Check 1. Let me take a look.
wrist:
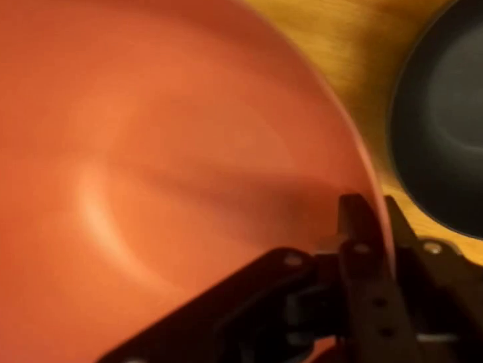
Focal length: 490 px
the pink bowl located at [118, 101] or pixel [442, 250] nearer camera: pixel [442, 250]
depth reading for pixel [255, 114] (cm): 19.6
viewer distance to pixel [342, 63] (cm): 34.1
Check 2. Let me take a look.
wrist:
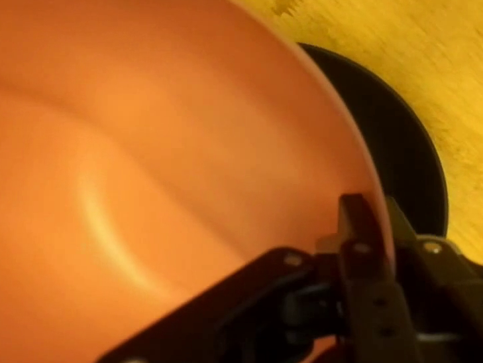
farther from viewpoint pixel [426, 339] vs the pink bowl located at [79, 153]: pink bowl located at [79, 153]
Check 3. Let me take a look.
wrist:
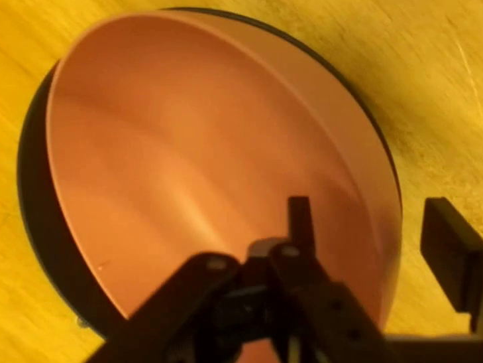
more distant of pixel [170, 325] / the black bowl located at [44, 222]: black bowl located at [44, 222]
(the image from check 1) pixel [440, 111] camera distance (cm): 33.7
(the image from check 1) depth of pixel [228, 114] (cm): 20.1
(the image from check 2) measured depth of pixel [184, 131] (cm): 20.9
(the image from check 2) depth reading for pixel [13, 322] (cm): 20.7
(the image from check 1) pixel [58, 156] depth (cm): 22.2
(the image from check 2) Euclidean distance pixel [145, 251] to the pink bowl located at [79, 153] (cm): 5.4
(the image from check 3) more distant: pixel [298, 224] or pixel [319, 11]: pixel [319, 11]
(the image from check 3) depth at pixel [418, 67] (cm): 24.7
